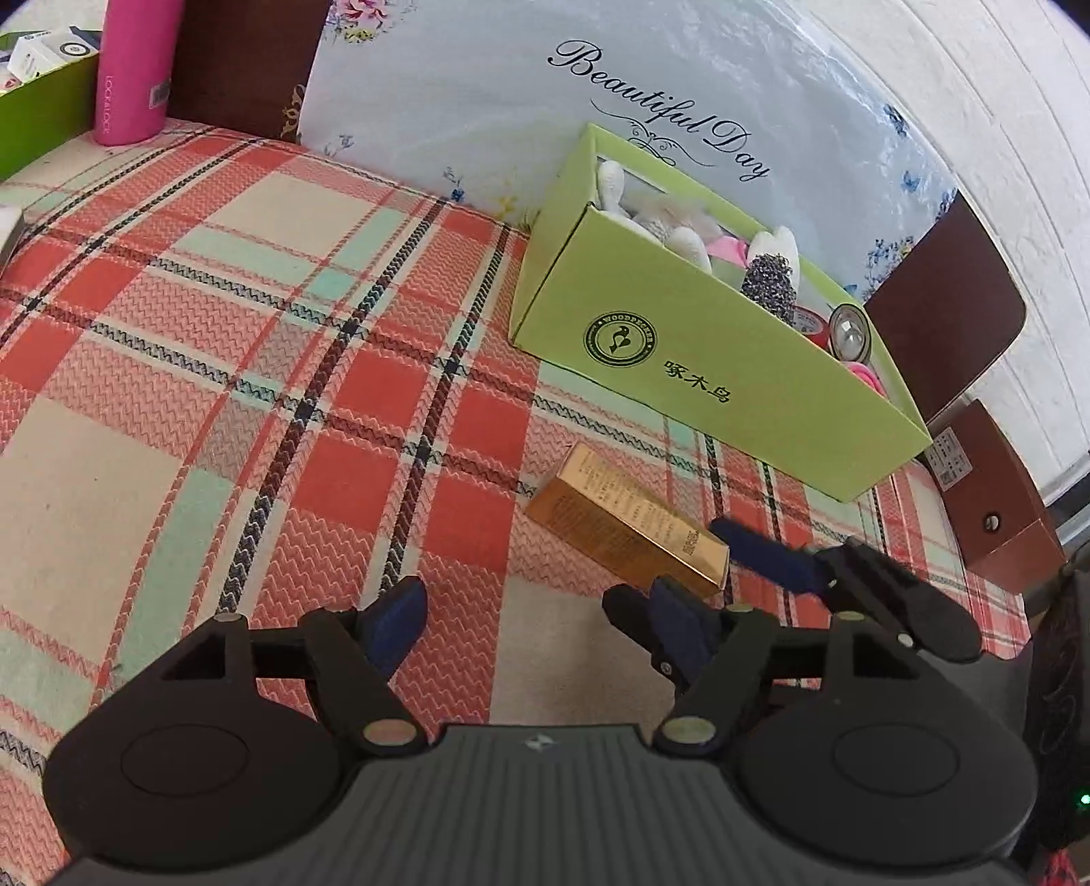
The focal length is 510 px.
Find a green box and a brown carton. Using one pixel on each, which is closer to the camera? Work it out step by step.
Green box: at (796, 410), depth ≈ 26.2 cm
Brown carton: at (592, 506), depth ≈ 18.5 cm
Compare the depths: 18.5 < 26.2
Closer: brown carton
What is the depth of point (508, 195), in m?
0.33
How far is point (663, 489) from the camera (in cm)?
24.7
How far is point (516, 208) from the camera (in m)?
0.34
